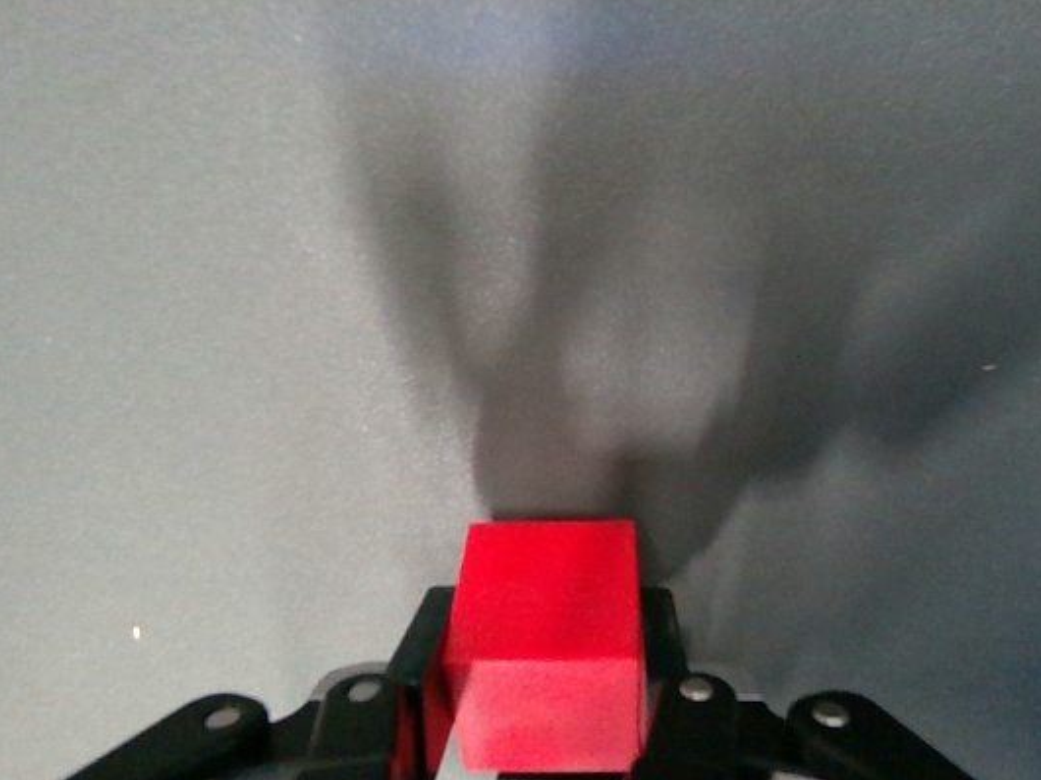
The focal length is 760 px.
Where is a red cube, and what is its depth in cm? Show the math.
Pixel: (545, 665)
Opposite edges: (545, 521), (545, 773)
Size in pixels = 773 − 521 = 252 px
Real size ≈ 4.6 cm
Depth = focal length × real size / size in pixels = 760 × 4.6 / 252 = 13.9 cm
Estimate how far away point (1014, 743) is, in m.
0.196
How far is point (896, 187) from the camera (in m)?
0.126
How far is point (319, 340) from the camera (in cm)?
14.8
